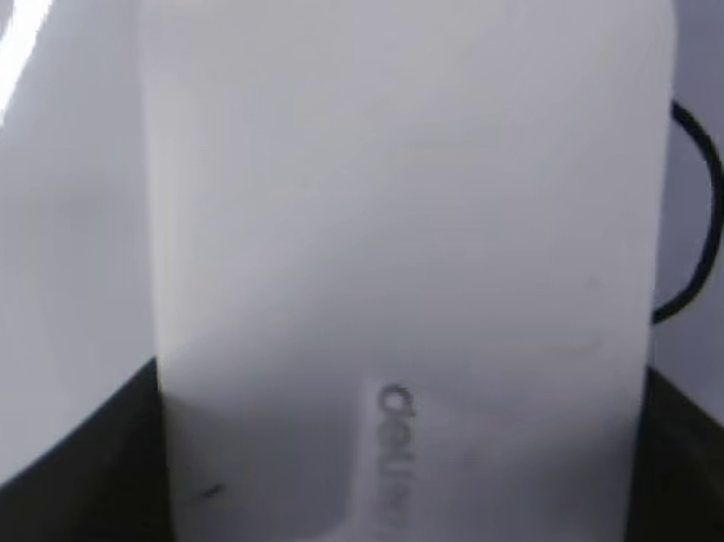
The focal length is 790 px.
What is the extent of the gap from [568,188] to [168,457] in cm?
5.9

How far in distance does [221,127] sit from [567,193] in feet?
0.132

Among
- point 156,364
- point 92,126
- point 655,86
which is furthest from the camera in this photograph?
point 92,126

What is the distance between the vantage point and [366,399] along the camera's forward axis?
0.099 metres

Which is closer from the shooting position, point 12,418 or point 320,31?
point 320,31

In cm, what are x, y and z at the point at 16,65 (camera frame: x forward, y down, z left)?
(13.8, -3.5, 5.9)

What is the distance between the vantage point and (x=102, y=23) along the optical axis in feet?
0.435

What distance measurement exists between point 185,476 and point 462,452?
0.036 metres

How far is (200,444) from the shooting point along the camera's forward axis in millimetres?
103

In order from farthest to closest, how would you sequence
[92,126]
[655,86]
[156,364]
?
[92,126]
[156,364]
[655,86]

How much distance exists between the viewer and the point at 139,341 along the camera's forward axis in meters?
0.151

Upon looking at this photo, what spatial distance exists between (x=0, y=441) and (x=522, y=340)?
11.7 cm

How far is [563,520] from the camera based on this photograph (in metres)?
0.102

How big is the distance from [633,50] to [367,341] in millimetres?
45

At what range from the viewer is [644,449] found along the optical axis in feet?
0.312

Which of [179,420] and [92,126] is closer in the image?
[179,420]

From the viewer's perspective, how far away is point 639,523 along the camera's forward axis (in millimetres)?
97

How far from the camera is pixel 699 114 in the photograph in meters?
0.117

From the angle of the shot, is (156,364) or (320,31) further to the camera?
(156,364)

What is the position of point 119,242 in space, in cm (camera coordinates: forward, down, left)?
(14.5, -0.5, 4.3)

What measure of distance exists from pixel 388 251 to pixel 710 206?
5.9cm

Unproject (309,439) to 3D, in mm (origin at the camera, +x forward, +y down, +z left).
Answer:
(102, 21, 7)

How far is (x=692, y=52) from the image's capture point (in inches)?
4.50
